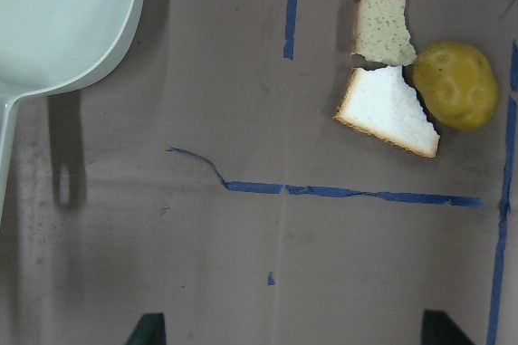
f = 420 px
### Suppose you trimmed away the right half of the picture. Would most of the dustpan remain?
Yes.

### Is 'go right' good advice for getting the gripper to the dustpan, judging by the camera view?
No.

